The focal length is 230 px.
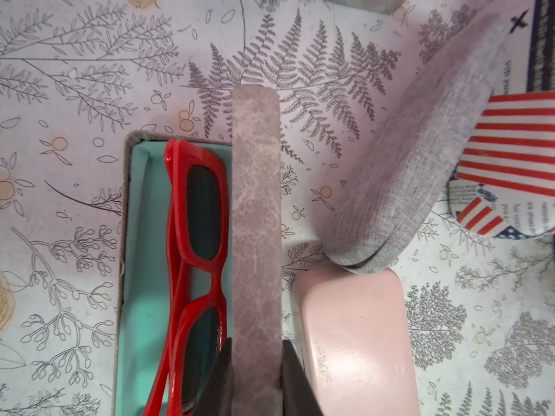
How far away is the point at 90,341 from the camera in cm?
14.1

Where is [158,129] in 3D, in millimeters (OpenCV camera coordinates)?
(-79, -49, 152)

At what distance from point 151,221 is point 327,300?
121 mm

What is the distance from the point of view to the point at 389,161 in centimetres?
12.9

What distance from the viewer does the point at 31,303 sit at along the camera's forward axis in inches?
5.33

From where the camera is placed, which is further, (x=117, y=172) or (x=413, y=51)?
(x=413, y=51)

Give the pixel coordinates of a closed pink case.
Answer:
(355, 342)

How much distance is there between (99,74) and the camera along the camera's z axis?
0.146 meters

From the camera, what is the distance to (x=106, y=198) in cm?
14.5

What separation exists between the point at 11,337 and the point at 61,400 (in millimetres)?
49

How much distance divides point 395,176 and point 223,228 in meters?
0.098

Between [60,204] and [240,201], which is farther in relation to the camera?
[60,204]

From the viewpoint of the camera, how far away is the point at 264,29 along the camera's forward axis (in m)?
0.167

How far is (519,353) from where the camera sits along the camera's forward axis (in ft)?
0.659

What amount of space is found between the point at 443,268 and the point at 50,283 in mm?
279

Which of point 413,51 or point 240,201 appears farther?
point 413,51

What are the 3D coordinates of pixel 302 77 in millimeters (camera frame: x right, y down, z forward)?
(18, -88, 171)

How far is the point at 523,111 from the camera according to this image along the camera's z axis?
5.83 inches

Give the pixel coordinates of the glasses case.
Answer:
(136, 252)
